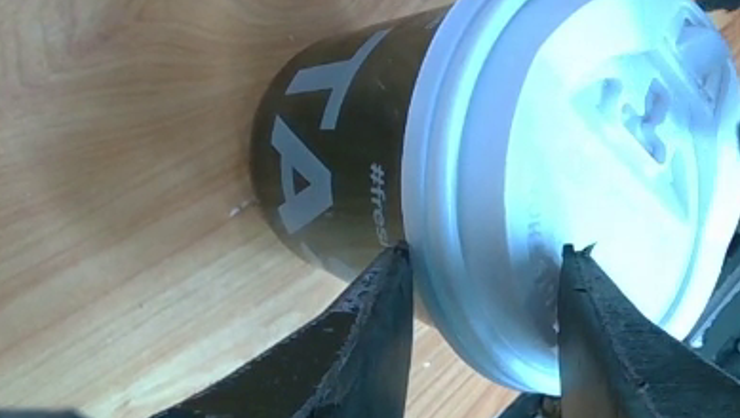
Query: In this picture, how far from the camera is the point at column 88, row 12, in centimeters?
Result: I'd estimate 19.8 cm.
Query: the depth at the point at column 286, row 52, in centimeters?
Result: It's about 22.9 cm away.
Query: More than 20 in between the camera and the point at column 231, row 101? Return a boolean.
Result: False
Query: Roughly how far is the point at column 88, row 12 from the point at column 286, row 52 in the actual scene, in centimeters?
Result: Best guess: 5.2 cm.
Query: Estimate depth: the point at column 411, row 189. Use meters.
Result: Estimated at 0.140 m.
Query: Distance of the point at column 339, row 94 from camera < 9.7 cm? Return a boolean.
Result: False
